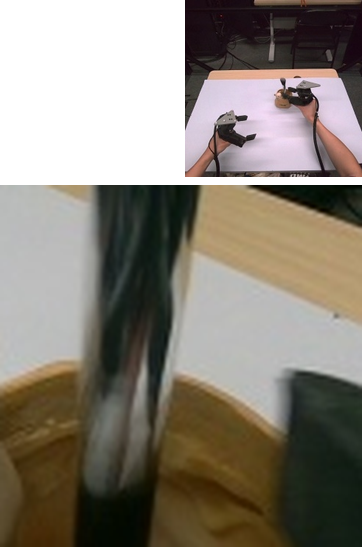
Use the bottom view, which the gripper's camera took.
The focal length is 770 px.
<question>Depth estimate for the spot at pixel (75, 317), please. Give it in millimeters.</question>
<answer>297</answer>
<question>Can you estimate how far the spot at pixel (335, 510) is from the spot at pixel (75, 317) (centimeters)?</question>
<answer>22.3</answer>
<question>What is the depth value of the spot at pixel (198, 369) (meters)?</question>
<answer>0.275</answer>
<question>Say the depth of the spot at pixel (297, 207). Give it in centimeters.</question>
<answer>42.3</answer>
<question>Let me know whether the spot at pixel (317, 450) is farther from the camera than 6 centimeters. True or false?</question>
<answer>true</answer>
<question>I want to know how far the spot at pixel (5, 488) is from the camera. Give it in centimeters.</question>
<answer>11.8</answer>
